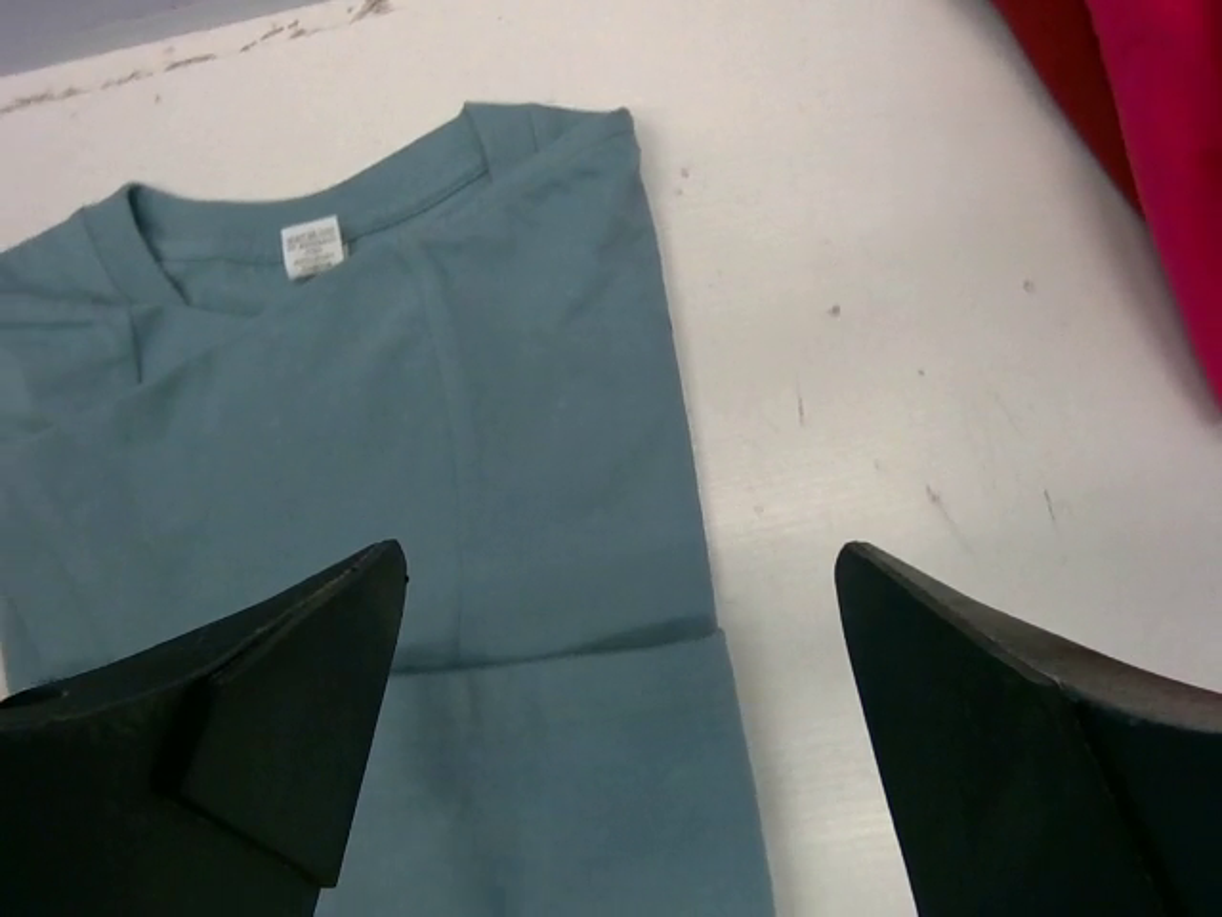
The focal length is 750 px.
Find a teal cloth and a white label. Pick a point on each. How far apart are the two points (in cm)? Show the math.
Teal cloth: at (222, 425), depth ≈ 30.2 cm
White label: at (312, 243), depth ≈ 31.0 cm
Gap in the image plane ≈ 8.3 cm
Depth gap = 31.0 − 30.2 = 0.8 cm
Distance = √(gap in the image plane² + depth gap²) = √(8.3² + 0.8²) = 8.3 cm
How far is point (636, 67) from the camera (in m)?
0.31
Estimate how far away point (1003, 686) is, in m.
0.09
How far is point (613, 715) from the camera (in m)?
0.28
